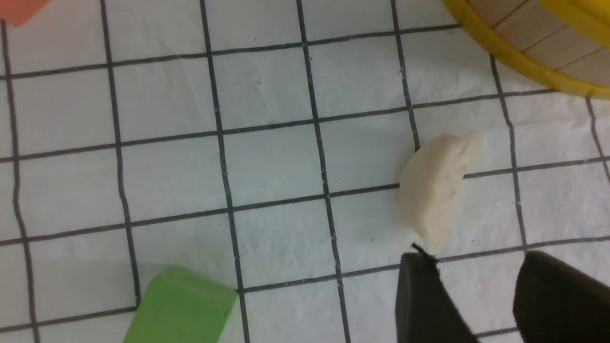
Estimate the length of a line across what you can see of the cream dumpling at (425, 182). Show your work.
Physical size ≈ 2.9 cm
Opposite edges: (401, 173), (458, 194)
Size in the image = √((458 - 401)² + (194 - 173)²) = 61 px
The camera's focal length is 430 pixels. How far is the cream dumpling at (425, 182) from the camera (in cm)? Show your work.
Depth = focal length × physical size / size in the image = 430 × 2.9 / 61 = 20.4 cm
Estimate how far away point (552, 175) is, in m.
0.227
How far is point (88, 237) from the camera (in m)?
0.206
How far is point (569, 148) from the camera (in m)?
0.230
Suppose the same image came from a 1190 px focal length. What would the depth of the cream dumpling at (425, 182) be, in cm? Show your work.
Depth = focal length × physical size / size in the image = 1190 × 2.9 / 61 = 56.6 cm
